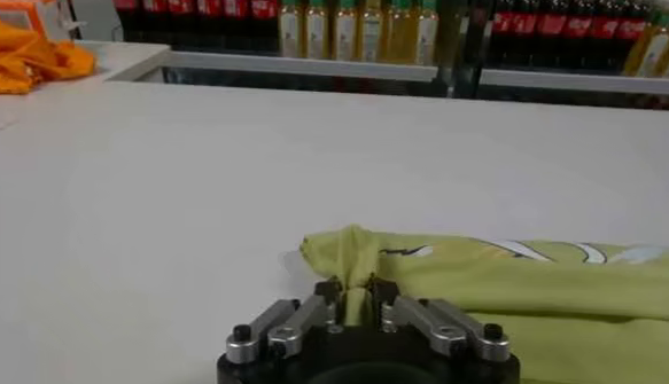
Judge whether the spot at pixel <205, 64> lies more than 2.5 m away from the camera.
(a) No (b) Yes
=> a
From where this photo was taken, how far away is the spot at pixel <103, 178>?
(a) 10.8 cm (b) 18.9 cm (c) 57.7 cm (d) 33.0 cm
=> d
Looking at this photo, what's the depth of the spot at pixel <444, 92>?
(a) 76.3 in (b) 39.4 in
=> b
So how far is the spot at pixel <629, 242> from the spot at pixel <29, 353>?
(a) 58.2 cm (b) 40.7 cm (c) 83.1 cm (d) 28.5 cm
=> b
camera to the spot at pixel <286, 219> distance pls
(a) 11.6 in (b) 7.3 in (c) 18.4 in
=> a
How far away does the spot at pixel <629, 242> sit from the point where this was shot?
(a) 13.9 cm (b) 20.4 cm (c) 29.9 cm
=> c
